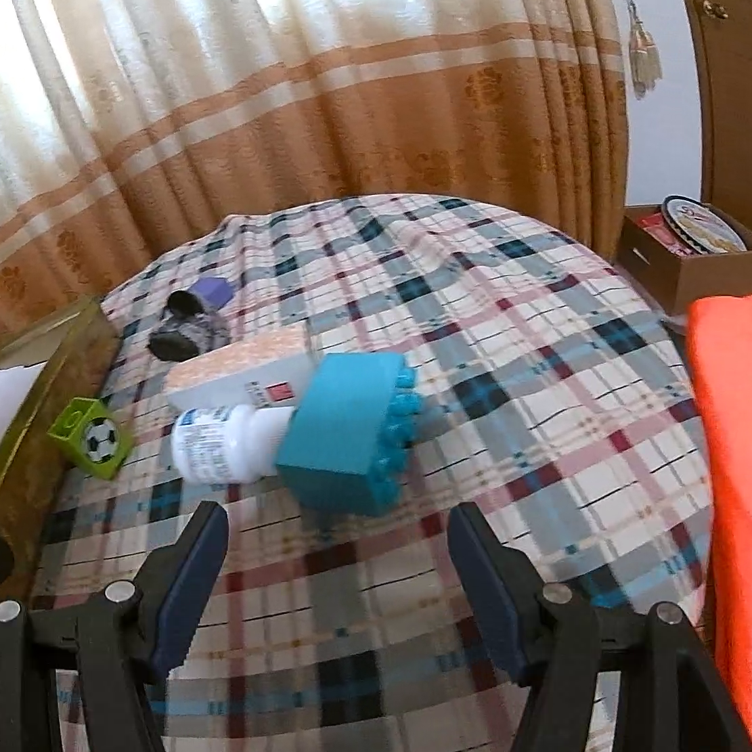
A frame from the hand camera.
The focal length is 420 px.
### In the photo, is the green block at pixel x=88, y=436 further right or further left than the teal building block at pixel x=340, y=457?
left

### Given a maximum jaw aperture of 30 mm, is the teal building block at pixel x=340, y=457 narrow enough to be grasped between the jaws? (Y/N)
N

